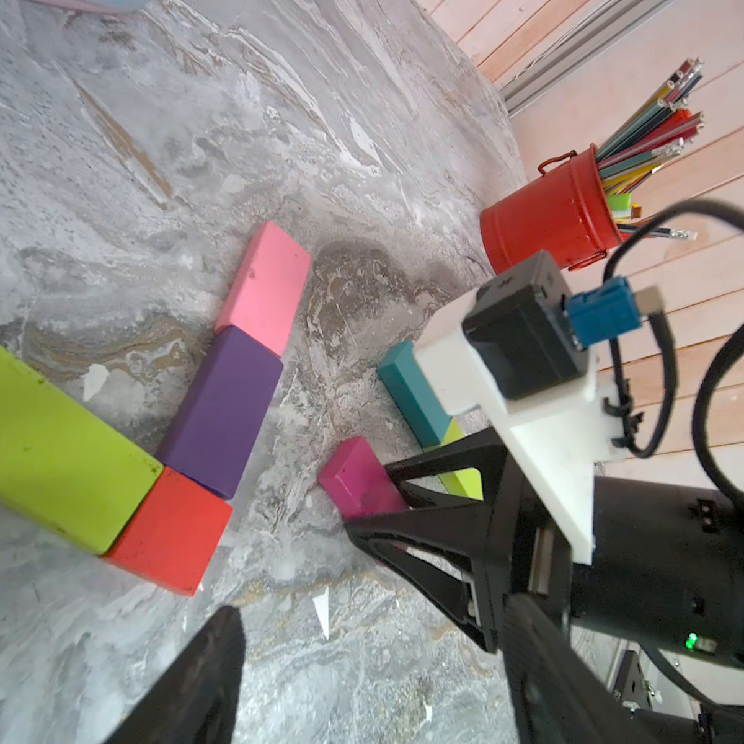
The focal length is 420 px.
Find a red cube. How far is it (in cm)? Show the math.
Position in the image: (168, 527)
Edge pixels: (135, 513), (212, 556)
Apparent size = sqrt((212 - 135)^2 + (556 - 513)^2) = 88 px
Physical size: about 2.9 cm
Depth = focal length * physical size / apparent size = 420 * 2.9 / 88 = 13.8 cm
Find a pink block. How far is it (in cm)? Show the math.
Position in the image: (269, 287)
Edge pixels: (236, 274), (301, 299)
Apparent size = sqrt((301 - 236)^2 + (299 - 274)^2) = 70 px
Physical size: about 3.2 cm
Depth = focal length * physical size / apparent size = 420 * 3.2 / 70 = 19.2 cm
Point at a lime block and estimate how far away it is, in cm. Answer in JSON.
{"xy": [22, 443], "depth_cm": 11.5}
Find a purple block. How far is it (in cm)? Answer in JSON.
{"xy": [221, 410], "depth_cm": 16.0}
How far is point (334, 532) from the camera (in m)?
0.20
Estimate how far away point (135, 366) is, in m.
0.15
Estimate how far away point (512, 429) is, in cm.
11.9
